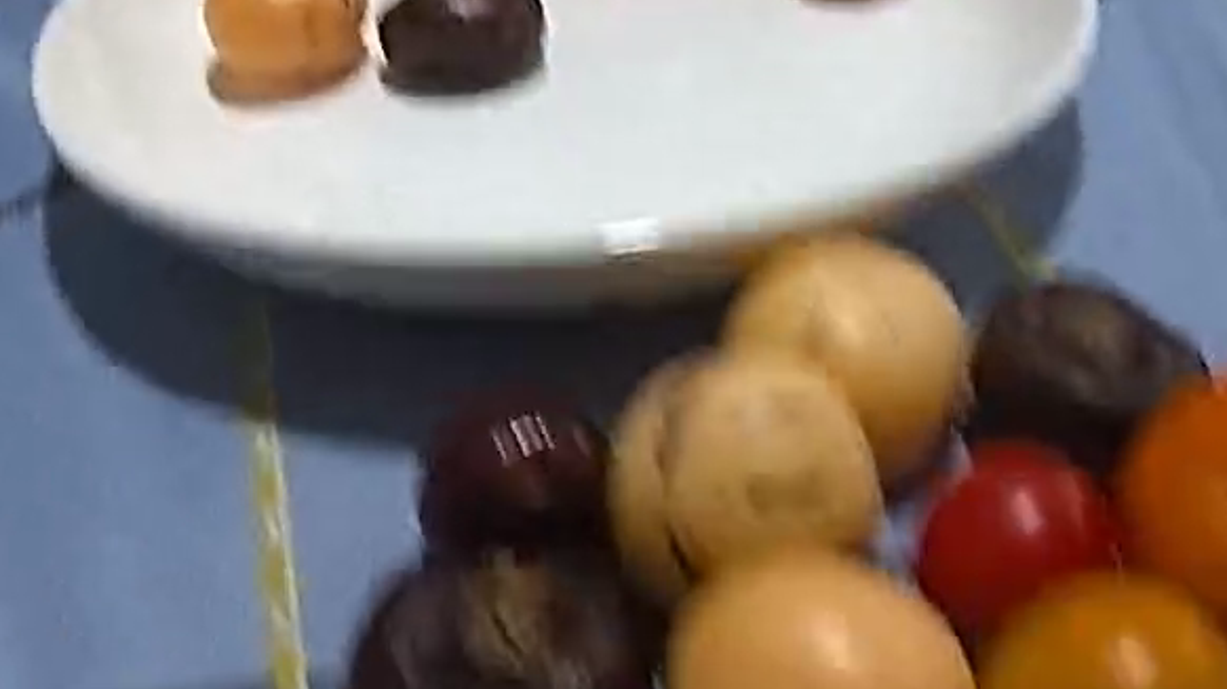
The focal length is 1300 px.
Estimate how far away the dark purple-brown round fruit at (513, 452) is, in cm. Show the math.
True size ≈ 2.4 cm
Edge pixels: (513, 397), (513, 548)
Size in the image = 548 − 397 = 151 px
Depth = focal length × true size ÷ size in the image = 1300 × 2.4 ÷ 151 = 20.7 cm
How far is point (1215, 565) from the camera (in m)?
0.16
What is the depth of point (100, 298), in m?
0.27
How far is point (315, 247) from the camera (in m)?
0.21
